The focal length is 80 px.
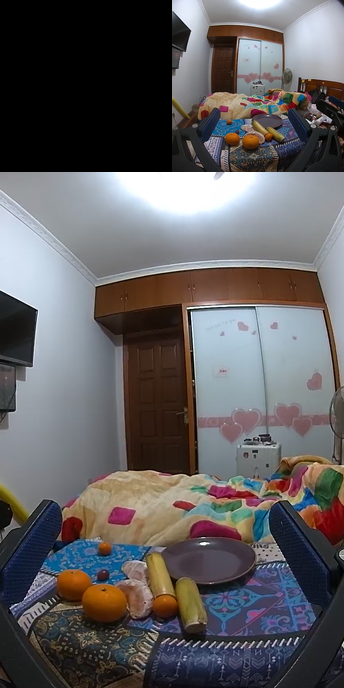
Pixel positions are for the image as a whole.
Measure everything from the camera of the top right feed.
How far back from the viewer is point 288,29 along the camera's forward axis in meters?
2.073

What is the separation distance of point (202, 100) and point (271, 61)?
8.019 ft

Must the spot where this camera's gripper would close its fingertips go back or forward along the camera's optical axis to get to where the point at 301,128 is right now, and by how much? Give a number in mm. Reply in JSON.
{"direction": "back", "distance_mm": 60}

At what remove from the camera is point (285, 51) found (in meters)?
2.431

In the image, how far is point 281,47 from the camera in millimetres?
2468

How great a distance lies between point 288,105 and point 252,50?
195.5 centimetres

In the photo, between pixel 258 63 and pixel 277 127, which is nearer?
pixel 277 127

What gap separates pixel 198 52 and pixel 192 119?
5.954ft

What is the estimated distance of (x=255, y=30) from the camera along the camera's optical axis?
7.075 feet

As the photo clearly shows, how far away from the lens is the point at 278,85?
2.553 metres

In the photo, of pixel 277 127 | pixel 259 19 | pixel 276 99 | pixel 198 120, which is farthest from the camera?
pixel 259 19

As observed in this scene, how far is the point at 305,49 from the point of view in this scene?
1.565m

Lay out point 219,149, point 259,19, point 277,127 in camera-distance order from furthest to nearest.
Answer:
point 259,19, point 277,127, point 219,149

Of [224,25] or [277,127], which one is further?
[224,25]

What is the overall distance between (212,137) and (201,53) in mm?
2316

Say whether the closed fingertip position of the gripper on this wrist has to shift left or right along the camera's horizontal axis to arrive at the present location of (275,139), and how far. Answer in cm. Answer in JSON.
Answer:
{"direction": "right", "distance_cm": 8.9}

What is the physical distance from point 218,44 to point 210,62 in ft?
2.454

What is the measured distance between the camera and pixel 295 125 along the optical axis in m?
0.086

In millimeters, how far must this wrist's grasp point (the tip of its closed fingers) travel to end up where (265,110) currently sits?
694

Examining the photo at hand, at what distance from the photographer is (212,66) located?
8.386ft

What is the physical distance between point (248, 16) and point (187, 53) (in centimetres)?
183.3

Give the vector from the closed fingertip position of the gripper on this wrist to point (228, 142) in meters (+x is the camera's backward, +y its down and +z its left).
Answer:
(-0.126, 0.198, 0.111)

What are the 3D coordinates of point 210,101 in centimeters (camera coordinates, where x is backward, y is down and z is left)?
(-77.6, 17.1, 51.2)

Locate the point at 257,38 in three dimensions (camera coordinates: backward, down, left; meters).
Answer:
(-2.208, -1.460, 0.013)

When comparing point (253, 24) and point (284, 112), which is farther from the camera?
point (253, 24)

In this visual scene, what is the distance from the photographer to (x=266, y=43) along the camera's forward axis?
2332 millimetres

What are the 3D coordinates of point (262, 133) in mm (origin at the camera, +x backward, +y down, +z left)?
(-334, 221, -22)
